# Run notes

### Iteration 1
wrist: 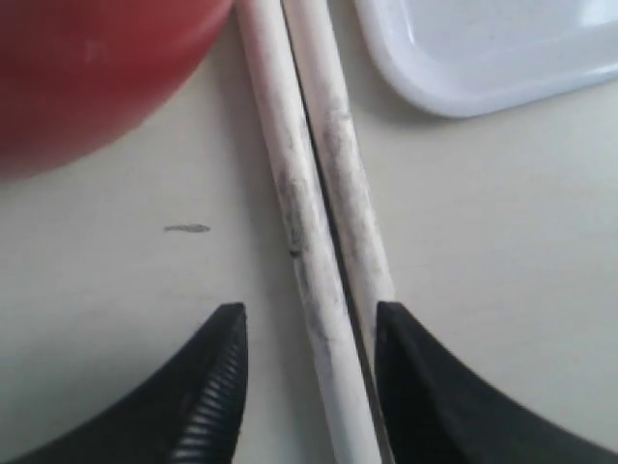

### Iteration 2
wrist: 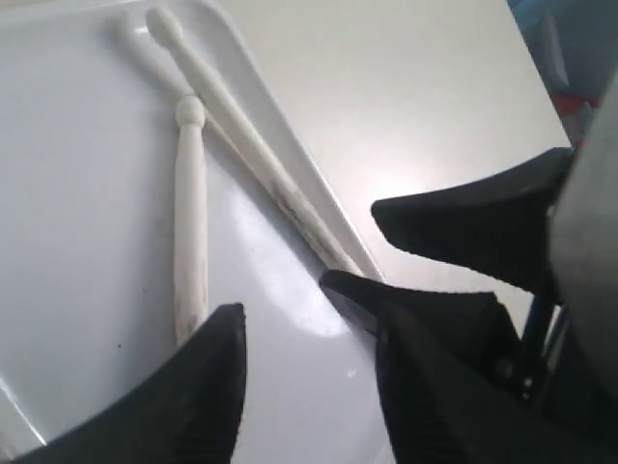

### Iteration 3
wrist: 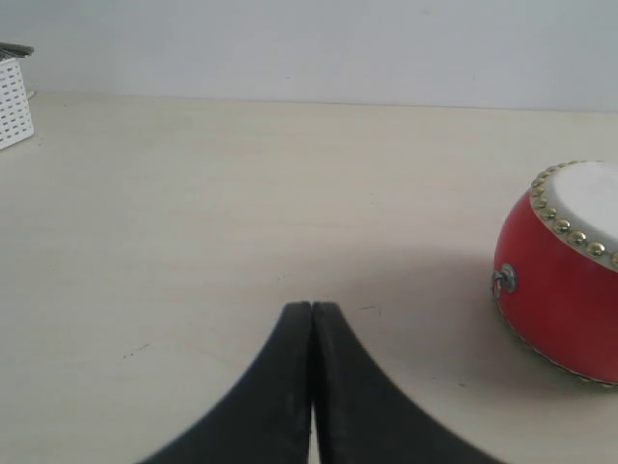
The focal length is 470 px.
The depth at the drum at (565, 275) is 27.6 cm.
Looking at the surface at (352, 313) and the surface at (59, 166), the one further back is the surface at (59, 166).
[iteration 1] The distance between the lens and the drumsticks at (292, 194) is 14.8 cm.
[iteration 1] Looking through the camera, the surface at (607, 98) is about 17.1 cm away.
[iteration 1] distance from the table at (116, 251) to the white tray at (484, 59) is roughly 13.5 cm
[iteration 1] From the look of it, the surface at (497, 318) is 16.6 cm from the camera.
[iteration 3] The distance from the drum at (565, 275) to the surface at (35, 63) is 66.6 cm.
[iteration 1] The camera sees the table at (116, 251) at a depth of 14.6 cm.
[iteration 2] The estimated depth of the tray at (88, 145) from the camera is 19.8 cm.
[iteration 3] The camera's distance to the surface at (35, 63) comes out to 63.7 cm.
